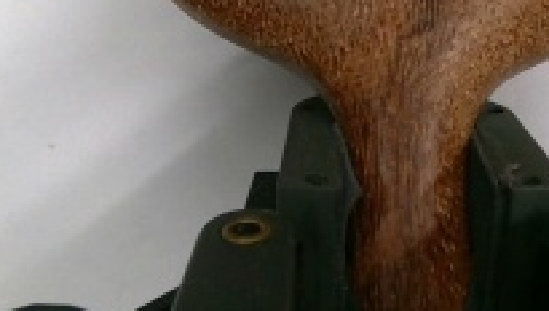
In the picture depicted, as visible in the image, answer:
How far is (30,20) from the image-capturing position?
139mm

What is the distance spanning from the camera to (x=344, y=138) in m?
0.089

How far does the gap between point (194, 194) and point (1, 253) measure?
4.1 cm

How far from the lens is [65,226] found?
13.2cm

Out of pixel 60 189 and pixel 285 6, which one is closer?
pixel 285 6

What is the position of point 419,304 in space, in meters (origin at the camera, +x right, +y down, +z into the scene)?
(0.021, 0.021, 0.081)

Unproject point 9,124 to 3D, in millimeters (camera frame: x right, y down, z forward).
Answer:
(-57, -7, 136)

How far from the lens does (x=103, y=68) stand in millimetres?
137

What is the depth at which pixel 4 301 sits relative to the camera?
0.427 feet

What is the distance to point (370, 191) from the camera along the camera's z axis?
0.281ft

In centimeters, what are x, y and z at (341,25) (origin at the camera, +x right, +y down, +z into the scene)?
(1.0, -1.9, 8.5)

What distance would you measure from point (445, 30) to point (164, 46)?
7.4 cm

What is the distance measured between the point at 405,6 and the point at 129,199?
3.01 inches

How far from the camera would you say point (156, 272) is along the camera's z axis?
129 millimetres

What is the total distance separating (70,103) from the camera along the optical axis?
0.136 m

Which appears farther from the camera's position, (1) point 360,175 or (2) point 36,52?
(2) point 36,52

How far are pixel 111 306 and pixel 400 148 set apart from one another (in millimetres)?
76

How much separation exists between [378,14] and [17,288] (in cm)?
9.6

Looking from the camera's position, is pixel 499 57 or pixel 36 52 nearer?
pixel 499 57

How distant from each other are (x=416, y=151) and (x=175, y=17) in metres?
0.075

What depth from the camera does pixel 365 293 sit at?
0.083m
